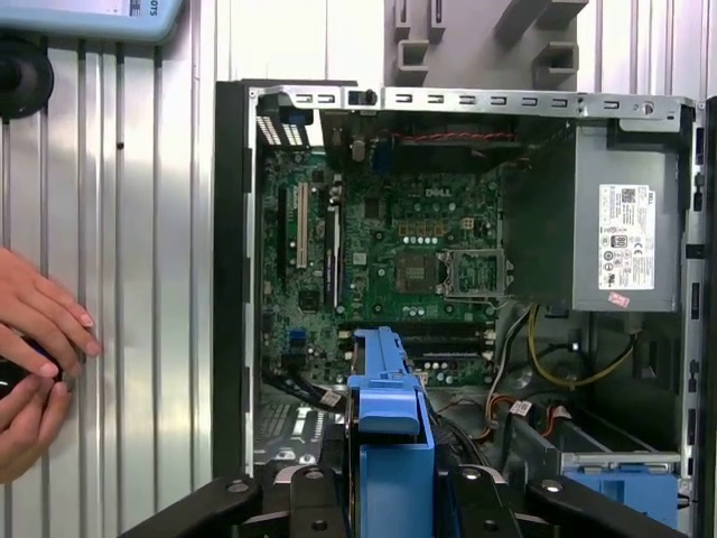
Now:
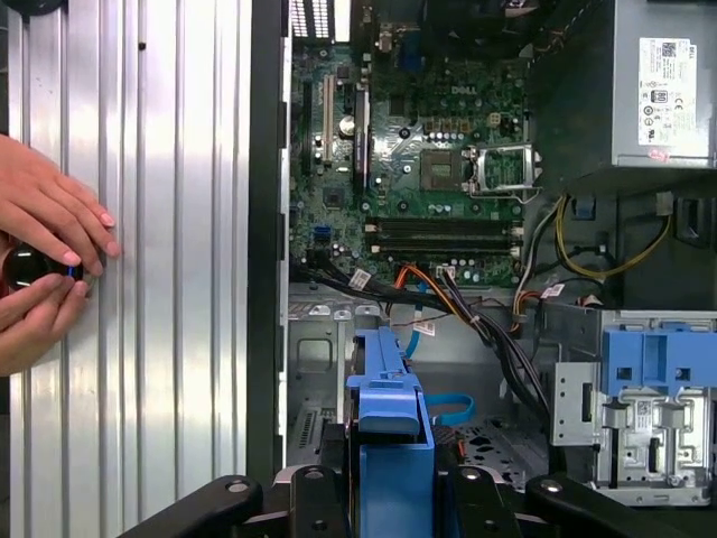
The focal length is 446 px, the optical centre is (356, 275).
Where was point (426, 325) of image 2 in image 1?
hidden
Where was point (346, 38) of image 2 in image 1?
[321, 143]
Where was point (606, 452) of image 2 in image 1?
out of view
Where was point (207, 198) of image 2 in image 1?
[185, 297]
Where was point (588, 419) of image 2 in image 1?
out of view
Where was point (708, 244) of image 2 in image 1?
[667, 386]
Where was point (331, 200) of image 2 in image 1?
[306, 303]
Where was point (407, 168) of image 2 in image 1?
[381, 272]
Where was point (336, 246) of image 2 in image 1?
[311, 349]
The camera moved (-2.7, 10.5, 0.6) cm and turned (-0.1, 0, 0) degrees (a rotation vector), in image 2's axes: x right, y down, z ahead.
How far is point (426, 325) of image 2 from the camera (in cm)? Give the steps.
Same point in image 1: hidden, so can't triangulate
Depth by eye ≈ 42.1 cm
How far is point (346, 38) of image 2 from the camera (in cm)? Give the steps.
Same point in image 1: (321, 143)
Lens distortion: small
Without the rotation = (321, 143) rotated by (0.1, 0, 0) degrees = (321, 142)
Parallax in y = 142 - 38 = 104 px
Pixels from centre = 142 - 275 = -133 px
Depth = (focal length · move down - pixels from centre · move ahead) / parallax = (446 · 10.5 - (-133) · 0.6) / 104 = (4683 - (-79.8)) / 104 = 4762.8 / 104 = 45.8 cm
